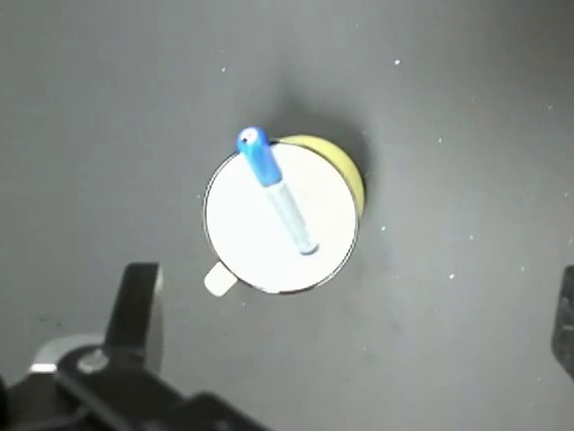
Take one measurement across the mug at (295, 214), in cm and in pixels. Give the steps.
Actual size ≈ 9.9 cm
Endpoints: (203, 216), (362, 213)
Size in pixels = √((362 - 203)² + (216 - 213)²) = 159 px
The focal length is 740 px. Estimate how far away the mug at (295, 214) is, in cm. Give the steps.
Depth = focal length × actual size / size in pixels = 740 × 9.9 / 159 = 46.1 cm
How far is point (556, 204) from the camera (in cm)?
48.6
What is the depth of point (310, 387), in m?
0.558
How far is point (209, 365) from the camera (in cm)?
57.8
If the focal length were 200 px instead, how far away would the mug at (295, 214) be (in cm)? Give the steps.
Depth = focal length × actual size / size in pixels = 200 × 9.9 / 159 = 12.5 cm
